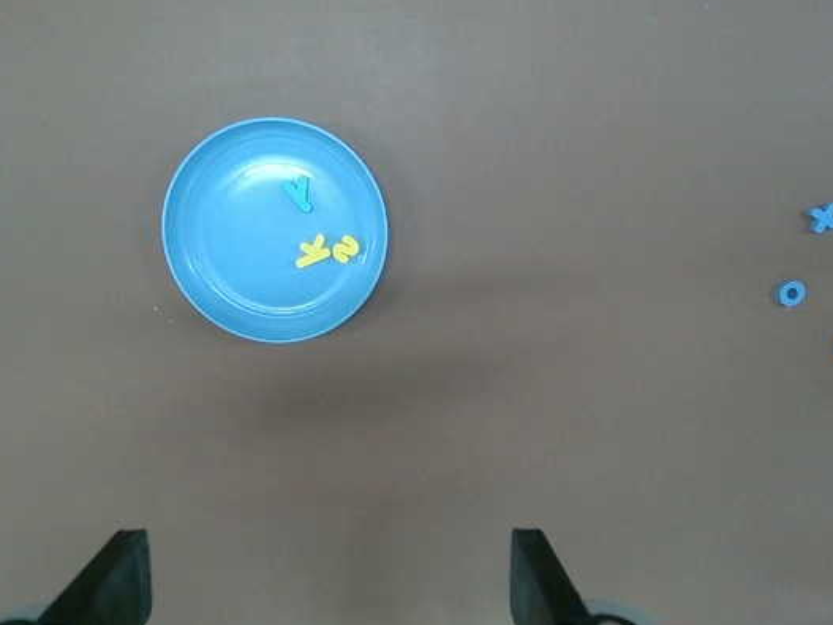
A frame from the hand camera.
(1) For the blue plate seen at (274, 209), give the up-or-down offset from the gripper's boresight in the wrist image. Measure in inches. A rough figure will do. Return JSON. Use signs: + is down.
Solution: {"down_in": -5}
(2) Is the blue plate seen at (274, 209) leftwards compared to the claw? Return JSON.
Solution: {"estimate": true}
(3) What is the projected distance from the fingertips to the blue plate seen at (274, 209) along the approach direction? Measure in inches. A rough figure will do. Return JSON.
Solution: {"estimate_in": 16}
